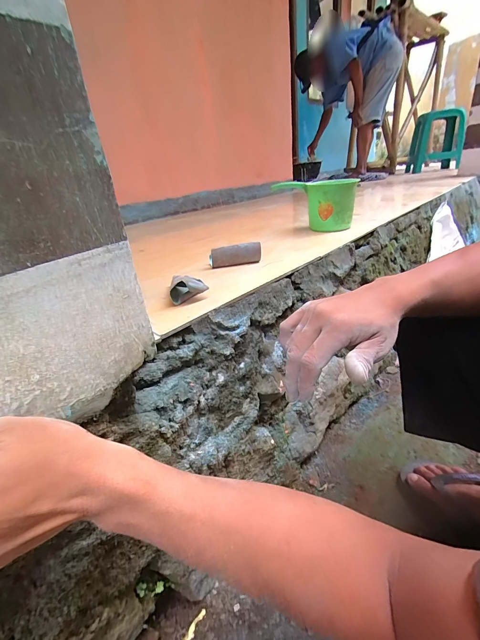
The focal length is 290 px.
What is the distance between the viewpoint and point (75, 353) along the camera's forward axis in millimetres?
234

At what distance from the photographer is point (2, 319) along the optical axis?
0.631ft

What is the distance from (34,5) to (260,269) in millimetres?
454

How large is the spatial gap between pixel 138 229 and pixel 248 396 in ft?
3.969

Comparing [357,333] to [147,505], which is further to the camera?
[357,333]

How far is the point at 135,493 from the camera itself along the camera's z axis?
19.6 cm

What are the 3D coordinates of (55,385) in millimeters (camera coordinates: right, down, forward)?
(-144, 51, 228)

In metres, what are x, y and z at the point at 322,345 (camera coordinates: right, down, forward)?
(0.074, 0.023, 0.261)

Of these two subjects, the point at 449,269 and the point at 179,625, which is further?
the point at 179,625

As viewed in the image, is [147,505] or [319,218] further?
[319,218]

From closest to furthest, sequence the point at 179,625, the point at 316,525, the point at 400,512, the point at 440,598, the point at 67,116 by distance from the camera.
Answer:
the point at 440,598
the point at 67,116
the point at 316,525
the point at 179,625
the point at 400,512

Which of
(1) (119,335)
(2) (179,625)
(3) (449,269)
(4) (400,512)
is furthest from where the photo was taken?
(4) (400,512)

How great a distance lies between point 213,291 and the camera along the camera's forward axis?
0.475m

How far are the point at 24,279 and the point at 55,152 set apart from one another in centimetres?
8.7

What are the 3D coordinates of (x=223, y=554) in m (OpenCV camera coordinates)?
(-0.011, 0.159, 0.198)

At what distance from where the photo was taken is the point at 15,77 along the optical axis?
0.557ft

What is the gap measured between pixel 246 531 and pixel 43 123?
0.984 ft

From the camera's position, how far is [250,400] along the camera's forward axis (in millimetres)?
502

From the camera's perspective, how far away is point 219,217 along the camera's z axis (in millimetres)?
1564

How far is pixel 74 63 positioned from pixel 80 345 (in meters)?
0.194

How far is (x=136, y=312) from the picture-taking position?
268 mm

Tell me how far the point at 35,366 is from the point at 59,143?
0.509ft

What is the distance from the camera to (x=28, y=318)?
0.204 metres
